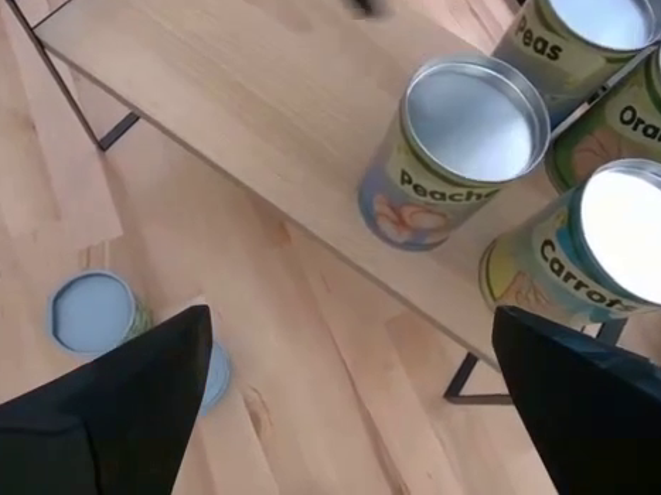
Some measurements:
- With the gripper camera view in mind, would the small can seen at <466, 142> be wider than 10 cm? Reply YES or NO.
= NO
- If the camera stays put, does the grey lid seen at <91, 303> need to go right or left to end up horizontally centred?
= right
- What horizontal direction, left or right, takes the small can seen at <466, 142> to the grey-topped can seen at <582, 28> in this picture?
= right
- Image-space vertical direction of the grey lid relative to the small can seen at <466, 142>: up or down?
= down
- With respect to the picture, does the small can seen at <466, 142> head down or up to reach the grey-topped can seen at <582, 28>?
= up
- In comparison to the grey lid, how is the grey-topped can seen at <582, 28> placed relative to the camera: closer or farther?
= closer
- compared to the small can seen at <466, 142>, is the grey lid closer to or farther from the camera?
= farther
